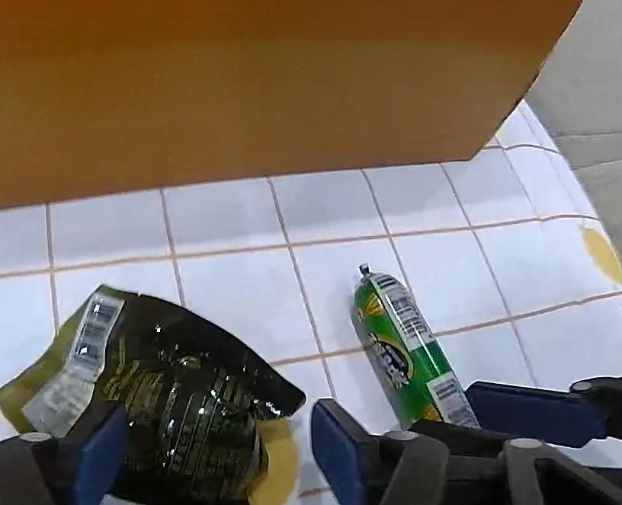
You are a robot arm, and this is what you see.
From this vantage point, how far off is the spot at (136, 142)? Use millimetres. 195 millimetres
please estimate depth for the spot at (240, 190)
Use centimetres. 23.5 centimetres
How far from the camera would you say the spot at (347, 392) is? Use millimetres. 201 millimetres
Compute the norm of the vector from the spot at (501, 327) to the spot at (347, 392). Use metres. 0.081 metres
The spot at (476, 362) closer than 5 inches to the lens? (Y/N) N
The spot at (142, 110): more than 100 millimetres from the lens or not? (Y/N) Y
